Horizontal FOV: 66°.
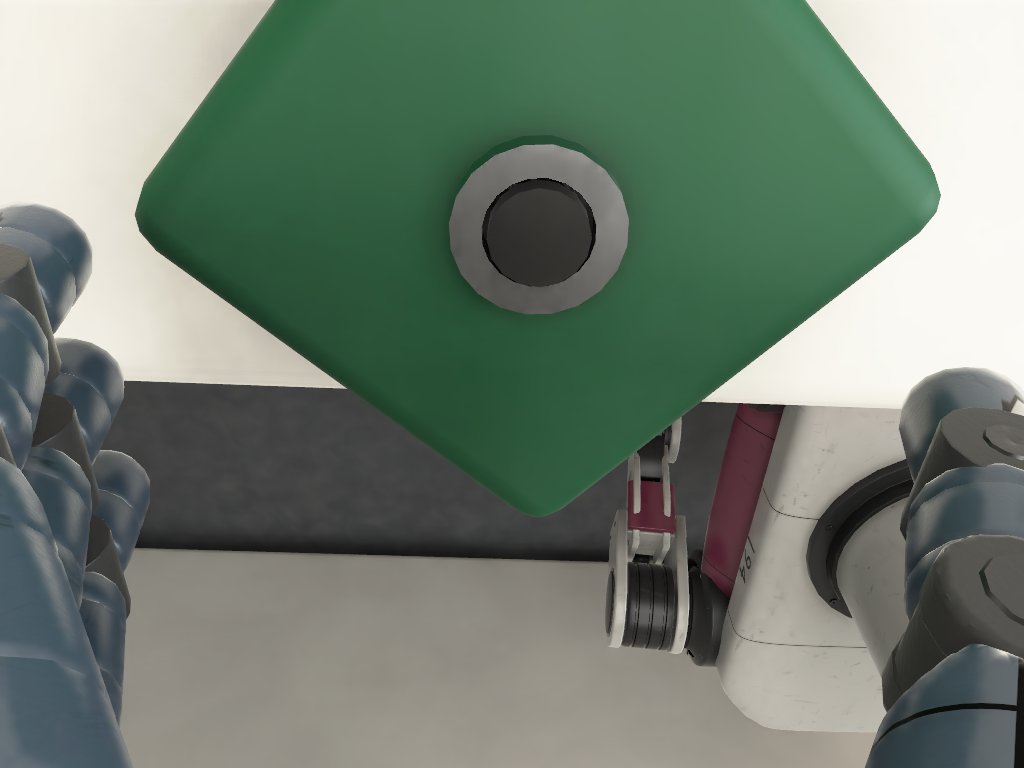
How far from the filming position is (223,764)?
1035mm

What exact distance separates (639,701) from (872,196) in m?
1.142

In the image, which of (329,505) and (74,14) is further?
(329,505)

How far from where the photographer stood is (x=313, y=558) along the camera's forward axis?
1355 mm

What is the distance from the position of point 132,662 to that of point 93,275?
45.42 inches

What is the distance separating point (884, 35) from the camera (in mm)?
168

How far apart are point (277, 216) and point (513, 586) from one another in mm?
1253

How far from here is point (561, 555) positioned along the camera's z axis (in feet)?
4.786

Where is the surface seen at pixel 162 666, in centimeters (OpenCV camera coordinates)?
(-51.4, 41.6, 115.7)

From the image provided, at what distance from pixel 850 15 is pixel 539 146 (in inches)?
3.71

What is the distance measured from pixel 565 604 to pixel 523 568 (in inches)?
4.07

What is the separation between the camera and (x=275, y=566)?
4.380ft

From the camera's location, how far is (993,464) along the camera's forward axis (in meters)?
0.108

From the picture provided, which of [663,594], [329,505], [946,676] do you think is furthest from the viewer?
[329,505]

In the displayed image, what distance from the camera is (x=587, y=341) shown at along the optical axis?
138 mm

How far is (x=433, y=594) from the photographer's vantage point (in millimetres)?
1300

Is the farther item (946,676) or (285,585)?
(285,585)

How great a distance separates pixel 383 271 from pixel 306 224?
1.4cm

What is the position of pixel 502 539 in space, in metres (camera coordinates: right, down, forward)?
(-0.017, 0.284, 1.436)

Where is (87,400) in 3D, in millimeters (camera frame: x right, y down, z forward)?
(-65, 3, 120)

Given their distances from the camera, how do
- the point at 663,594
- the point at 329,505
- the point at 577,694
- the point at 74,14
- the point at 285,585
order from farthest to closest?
the point at 329,505, the point at 285,585, the point at 577,694, the point at 663,594, the point at 74,14

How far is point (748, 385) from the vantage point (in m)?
0.216
